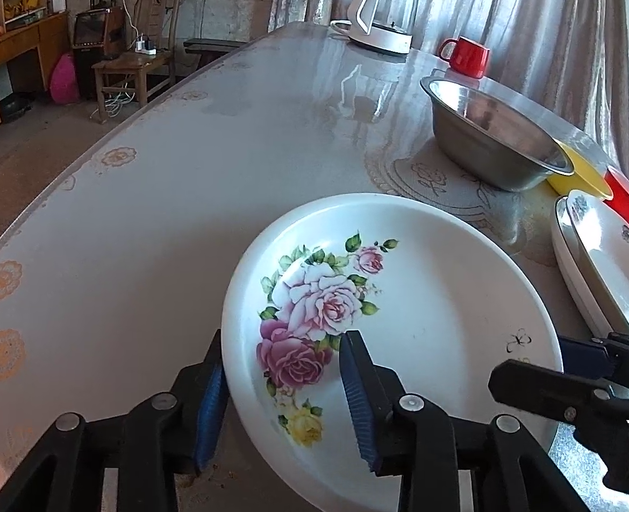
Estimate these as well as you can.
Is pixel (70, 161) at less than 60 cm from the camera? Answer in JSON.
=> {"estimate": false}
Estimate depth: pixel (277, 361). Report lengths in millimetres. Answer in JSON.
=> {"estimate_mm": 121}
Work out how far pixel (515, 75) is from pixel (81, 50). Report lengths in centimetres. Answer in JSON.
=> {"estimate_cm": 278.7}
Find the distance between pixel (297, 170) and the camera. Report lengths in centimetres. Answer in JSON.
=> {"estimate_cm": 21.8}
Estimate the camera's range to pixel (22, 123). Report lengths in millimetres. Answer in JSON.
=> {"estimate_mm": 1533}
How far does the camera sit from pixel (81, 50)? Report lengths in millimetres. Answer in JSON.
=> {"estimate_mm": 1543}
